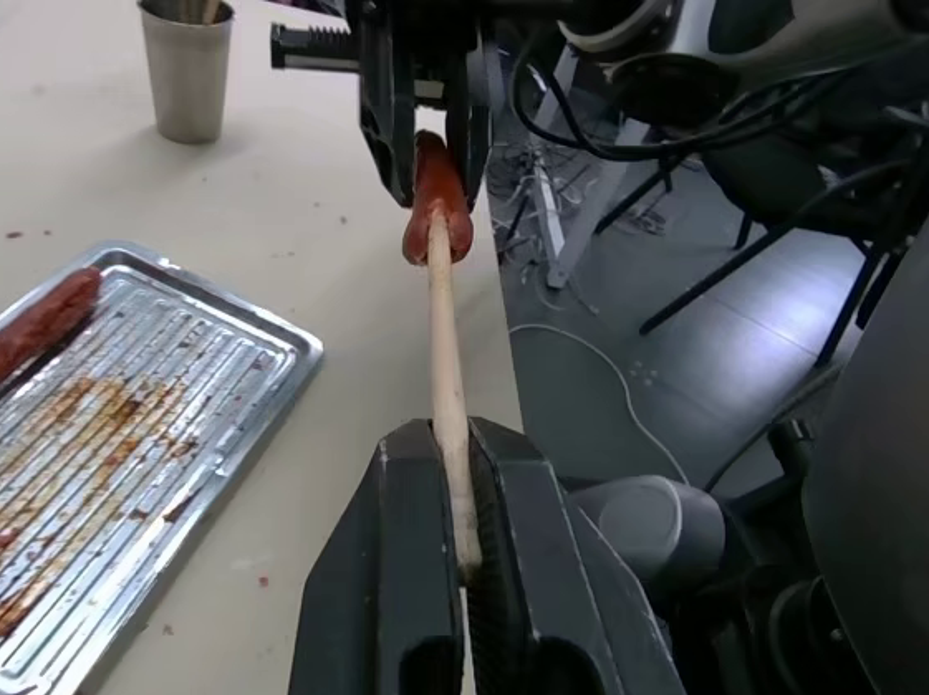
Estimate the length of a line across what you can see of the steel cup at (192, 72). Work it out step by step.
Real size ≈ 4.9 cm
Endpoints: (149, 72), (227, 72)
Size in pixels = 227 − 149 = 78 px
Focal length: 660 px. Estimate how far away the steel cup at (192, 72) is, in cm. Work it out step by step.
Distance from the camera = focal length × real size ÷ size in pixels = 660 × 4.9 ÷ 78 = 41.5 cm
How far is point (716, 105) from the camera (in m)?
0.328
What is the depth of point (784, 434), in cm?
61.5
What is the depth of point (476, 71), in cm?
21.1
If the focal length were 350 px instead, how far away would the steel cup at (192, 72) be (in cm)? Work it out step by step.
Distance from the camera = focal length × real size ÷ size in pixels = 350 × 4.9 ÷ 78 = 22.0 cm
